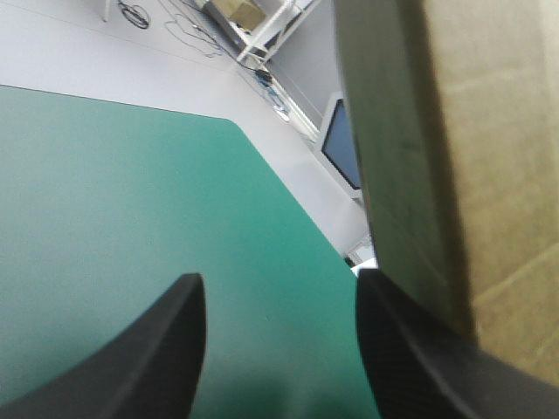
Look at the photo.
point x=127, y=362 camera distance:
75 mm
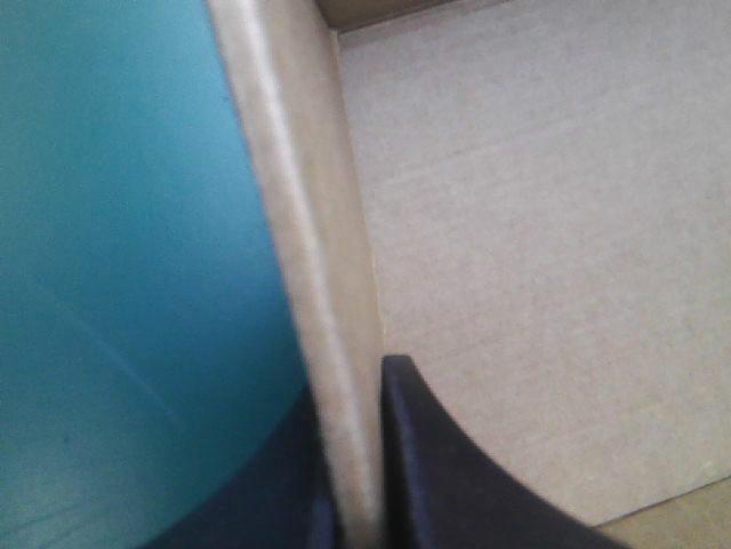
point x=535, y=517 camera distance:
63 mm
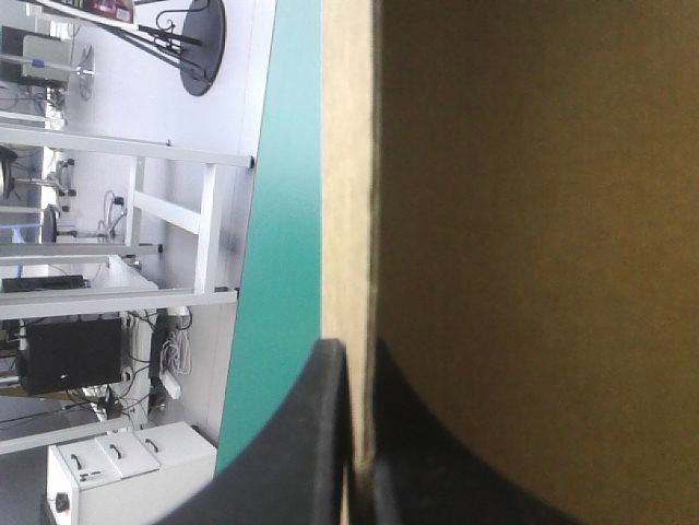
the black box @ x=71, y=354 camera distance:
2347 mm
